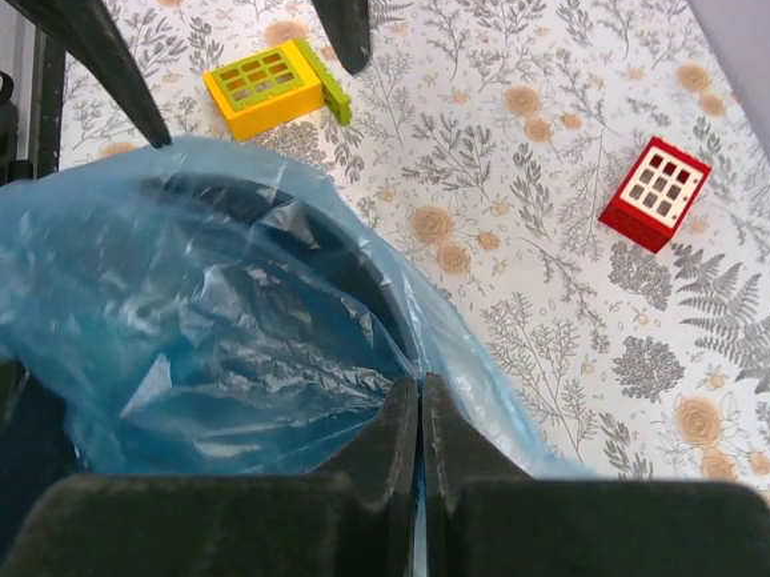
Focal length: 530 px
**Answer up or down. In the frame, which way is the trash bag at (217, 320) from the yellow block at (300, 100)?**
down

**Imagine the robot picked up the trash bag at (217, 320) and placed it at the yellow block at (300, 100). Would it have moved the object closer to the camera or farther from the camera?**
farther

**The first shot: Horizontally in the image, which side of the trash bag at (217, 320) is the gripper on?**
right

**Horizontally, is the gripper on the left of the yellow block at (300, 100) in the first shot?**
No

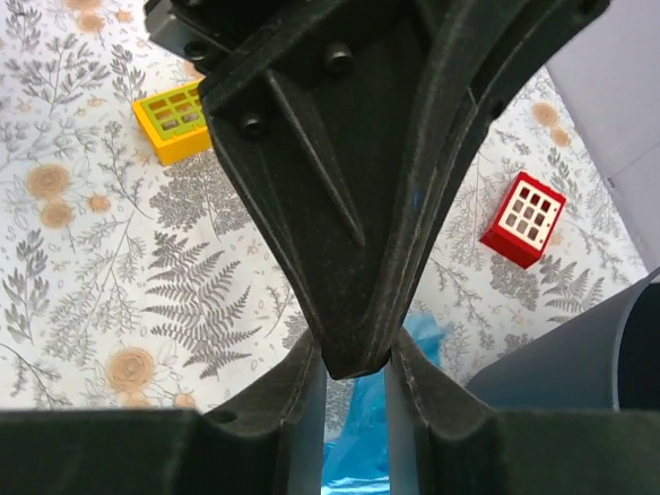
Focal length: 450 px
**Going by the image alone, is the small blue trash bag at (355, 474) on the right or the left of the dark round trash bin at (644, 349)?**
left

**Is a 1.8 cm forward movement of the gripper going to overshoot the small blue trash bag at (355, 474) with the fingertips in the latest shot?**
No

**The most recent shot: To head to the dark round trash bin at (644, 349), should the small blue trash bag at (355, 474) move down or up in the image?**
up

